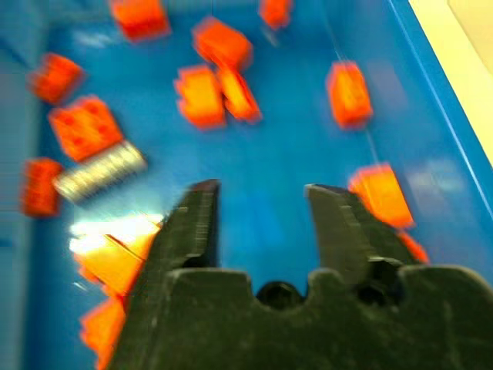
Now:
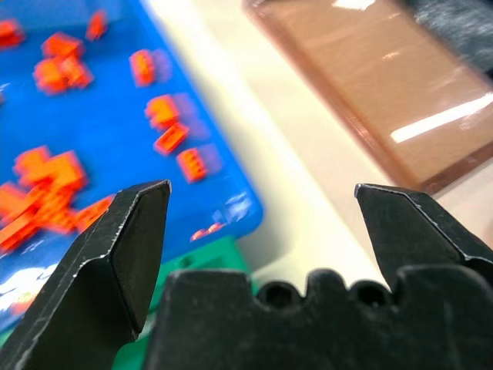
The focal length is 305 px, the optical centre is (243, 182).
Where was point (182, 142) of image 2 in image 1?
hidden
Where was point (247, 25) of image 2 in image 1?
out of view
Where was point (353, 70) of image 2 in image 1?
out of view
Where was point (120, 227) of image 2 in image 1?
on the gripper
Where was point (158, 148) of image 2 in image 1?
hidden
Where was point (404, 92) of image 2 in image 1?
out of view
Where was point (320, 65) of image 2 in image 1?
out of view
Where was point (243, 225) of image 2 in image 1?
out of view
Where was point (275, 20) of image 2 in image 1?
out of view
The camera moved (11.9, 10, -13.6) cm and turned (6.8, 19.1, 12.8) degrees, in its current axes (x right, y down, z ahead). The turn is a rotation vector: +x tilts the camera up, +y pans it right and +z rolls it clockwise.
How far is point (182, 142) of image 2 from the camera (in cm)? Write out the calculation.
In image 1: hidden, so can't triangulate
Estimated depth ≈ 31.3 cm
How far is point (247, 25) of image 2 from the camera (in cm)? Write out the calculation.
In image 1: out of view, so can't triangulate
Estimated depth ≈ 44.4 cm
